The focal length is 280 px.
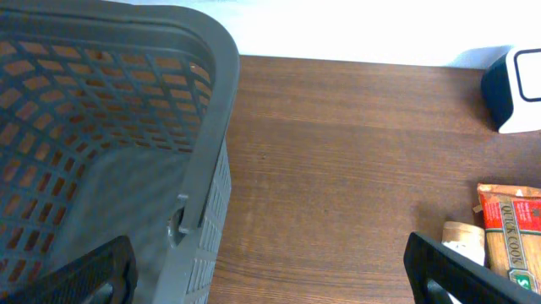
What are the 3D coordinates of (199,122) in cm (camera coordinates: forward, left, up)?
(34.6, 9.0, 3.8)

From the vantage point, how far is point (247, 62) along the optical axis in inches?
22.08

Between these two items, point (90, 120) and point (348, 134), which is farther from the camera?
point (348, 134)

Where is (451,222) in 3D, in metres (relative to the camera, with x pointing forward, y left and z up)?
(0.386, -0.257, -0.100)

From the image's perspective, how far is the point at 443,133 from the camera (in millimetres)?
482

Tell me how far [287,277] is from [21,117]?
39.6 cm

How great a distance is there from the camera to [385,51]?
1.712 feet

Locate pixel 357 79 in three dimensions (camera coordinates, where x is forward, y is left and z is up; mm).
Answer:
(535, -167, 142)

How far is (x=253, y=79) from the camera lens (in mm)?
544

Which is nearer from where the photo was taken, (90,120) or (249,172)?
(90,120)

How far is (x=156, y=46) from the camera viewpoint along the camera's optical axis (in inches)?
9.41

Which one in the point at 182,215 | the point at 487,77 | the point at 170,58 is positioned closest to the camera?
the point at 182,215

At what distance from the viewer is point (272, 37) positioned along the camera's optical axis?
52.3 cm

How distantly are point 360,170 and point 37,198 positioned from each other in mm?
467

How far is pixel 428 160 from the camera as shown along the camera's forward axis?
462mm

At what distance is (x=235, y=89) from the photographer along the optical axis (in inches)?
7.72

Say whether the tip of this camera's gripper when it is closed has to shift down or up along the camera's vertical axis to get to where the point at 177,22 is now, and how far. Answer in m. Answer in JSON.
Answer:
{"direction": "up", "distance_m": 0.137}

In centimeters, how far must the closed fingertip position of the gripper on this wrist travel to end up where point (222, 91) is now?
12.6

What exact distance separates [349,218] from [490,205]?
0.691 ft

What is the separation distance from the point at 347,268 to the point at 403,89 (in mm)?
345

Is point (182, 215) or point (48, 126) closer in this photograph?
point (182, 215)

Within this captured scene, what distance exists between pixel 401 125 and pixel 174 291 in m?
0.463

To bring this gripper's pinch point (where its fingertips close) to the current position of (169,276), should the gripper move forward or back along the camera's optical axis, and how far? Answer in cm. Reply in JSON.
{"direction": "forward", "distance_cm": 5.5}

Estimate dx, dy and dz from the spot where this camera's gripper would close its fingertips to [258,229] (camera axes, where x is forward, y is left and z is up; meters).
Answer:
(0.332, 0.019, -0.086)

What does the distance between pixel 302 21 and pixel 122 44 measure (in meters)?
0.331

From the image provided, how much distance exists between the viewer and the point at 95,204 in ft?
1.348

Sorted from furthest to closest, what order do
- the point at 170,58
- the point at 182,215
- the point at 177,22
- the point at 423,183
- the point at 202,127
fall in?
the point at 423,183 → the point at 170,58 → the point at 177,22 → the point at 202,127 → the point at 182,215
